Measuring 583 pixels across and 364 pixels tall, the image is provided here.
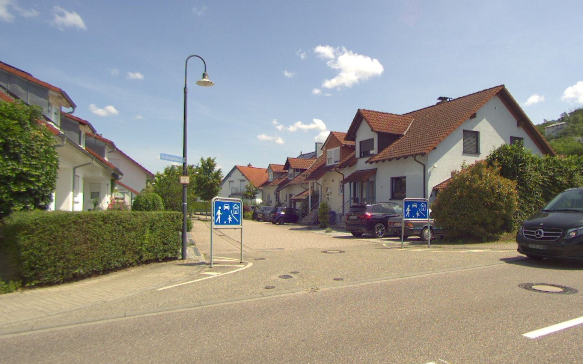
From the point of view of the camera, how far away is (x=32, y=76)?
43.1ft

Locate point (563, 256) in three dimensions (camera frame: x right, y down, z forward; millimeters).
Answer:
(7000, 1845, 9191)

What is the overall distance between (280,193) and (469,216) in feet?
114

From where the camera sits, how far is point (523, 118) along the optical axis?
2297 centimetres

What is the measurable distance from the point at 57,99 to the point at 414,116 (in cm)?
2119

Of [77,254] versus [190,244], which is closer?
[77,254]

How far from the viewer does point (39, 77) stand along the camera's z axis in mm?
13004

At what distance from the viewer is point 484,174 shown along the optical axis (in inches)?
530

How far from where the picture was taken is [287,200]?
1789 inches

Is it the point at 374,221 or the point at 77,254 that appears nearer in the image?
the point at 77,254

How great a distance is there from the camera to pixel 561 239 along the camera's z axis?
26.5 ft

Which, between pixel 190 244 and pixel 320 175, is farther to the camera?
pixel 320 175

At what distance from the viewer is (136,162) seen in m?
35.2

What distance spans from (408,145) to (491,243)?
988 cm

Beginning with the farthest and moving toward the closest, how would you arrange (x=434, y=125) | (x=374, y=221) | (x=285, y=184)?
(x=285, y=184), (x=434, y=125), (x=374, y=221)

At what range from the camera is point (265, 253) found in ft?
36.6

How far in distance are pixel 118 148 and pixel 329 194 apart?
64.4ft

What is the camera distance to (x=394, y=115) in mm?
25792

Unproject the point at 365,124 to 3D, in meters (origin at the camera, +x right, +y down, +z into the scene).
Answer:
(5.06, -3.80, 25.03)

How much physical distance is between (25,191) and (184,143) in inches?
153

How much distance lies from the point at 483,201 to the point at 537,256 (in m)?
4.45

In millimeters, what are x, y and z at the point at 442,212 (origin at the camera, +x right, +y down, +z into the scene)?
(5677, 1101, 13654)

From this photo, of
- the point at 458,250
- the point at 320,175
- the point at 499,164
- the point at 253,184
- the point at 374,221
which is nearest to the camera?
the point at 458,250
